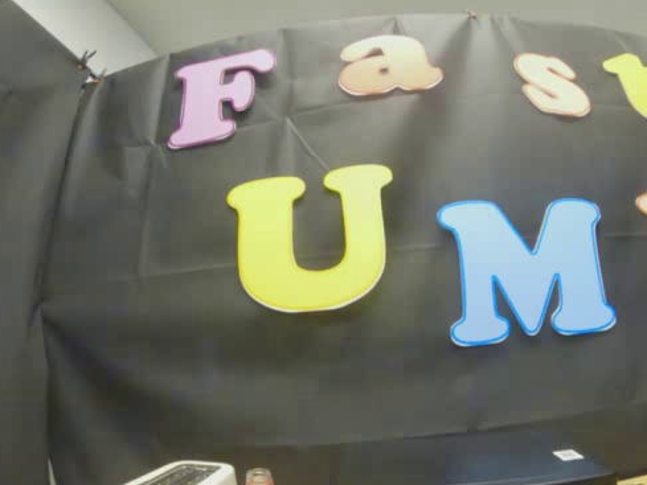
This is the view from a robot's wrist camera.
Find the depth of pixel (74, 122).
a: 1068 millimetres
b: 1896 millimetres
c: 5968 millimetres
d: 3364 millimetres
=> a
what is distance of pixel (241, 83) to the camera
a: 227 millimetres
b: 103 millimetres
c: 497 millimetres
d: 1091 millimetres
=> d
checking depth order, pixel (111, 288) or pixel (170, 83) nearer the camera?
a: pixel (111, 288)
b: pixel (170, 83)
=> a
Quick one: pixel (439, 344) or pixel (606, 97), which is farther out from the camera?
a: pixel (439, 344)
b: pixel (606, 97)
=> b
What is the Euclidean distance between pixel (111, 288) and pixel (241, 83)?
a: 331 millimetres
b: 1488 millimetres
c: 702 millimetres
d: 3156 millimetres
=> c
